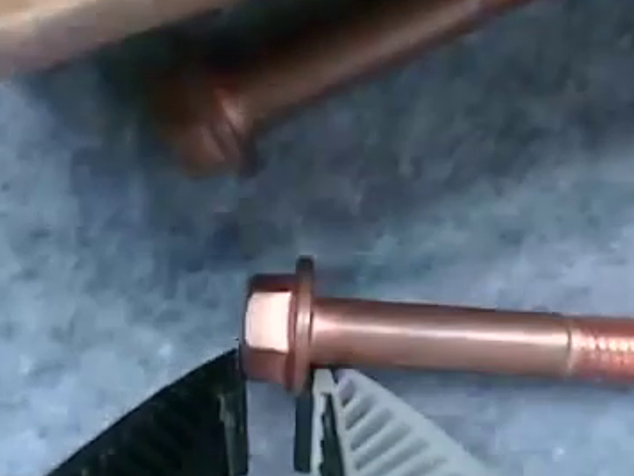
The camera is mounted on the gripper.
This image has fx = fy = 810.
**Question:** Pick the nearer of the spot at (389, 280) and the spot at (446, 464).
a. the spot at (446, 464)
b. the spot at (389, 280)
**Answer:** a. the spot at (446, 464)

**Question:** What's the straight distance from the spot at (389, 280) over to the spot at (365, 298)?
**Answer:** 0.2 inches

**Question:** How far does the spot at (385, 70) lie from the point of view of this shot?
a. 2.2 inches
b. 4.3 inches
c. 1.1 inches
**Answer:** b. 4.3 inches

